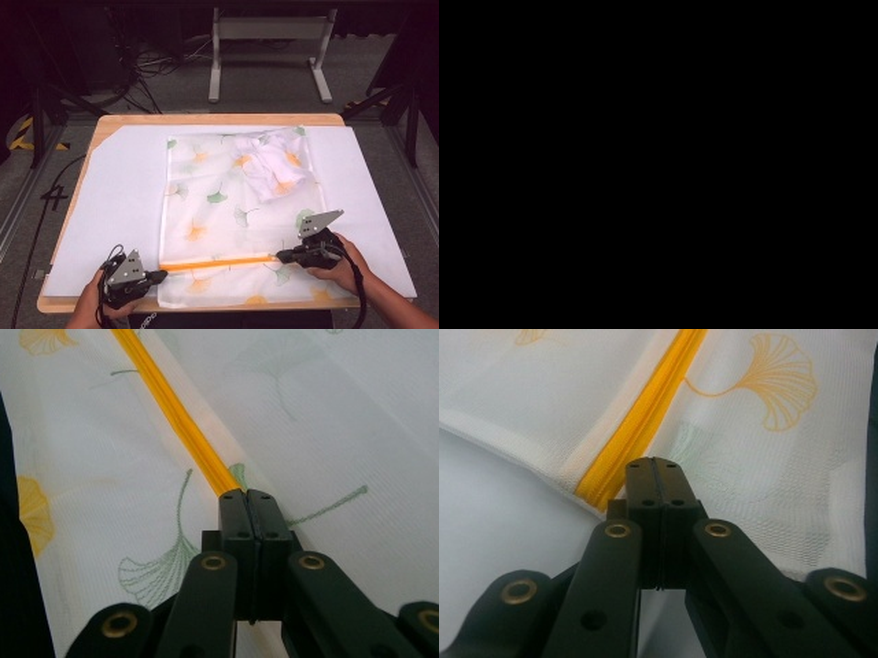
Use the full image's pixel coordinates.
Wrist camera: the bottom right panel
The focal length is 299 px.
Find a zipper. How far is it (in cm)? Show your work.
Location: (649, 417)
Opposite edges: (633, 407), (659, 424)
Span in the image = sqrt((659 - 633)**2 + (424 - 407)**2) = 31 px
Actual span ~ 1.3 cm
Depth = focal length * actual span / span in the image = 299 * 1.3 / 31 = 12.5 cm
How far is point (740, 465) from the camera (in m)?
0.12
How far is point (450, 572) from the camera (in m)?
0.10
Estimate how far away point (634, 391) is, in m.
0.12
